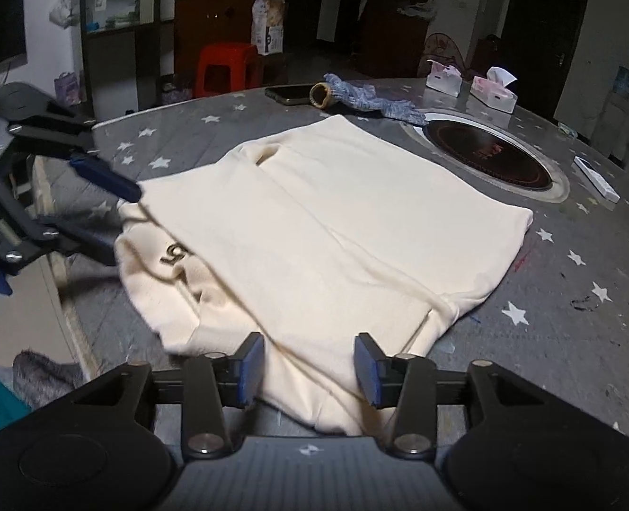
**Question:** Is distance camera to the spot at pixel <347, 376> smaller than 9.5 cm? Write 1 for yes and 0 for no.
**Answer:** 0

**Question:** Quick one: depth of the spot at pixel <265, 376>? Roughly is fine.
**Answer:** 17 cm

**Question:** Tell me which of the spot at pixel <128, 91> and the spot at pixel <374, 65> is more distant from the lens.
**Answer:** the spot at pixel <374, 65>

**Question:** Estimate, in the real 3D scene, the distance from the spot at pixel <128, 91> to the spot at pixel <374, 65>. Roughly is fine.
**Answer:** 284 cm

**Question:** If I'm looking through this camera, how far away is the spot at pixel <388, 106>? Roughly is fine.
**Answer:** 52 cm

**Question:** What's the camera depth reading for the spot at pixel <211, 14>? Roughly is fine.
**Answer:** 176 cm

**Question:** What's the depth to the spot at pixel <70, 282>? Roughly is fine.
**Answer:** 20 cm

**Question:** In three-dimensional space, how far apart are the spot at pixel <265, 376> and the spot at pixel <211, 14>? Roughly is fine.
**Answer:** 232 cm

